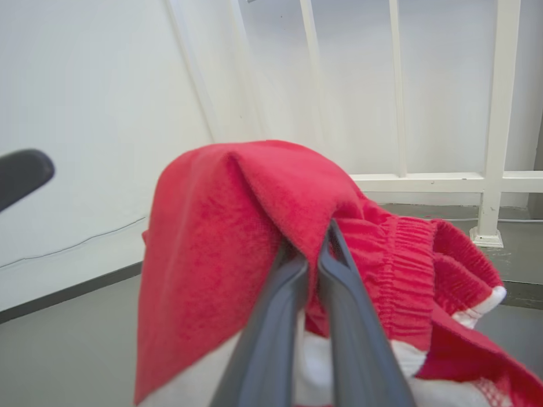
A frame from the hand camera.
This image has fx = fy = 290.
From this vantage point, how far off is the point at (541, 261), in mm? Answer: around 557 mm
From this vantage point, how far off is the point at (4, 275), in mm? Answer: around 896 mm
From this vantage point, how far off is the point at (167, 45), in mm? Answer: around 843 mm
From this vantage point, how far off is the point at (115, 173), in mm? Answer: around 922 mm
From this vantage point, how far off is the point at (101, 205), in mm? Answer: around 941 mm
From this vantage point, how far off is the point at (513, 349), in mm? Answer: around 488 mm
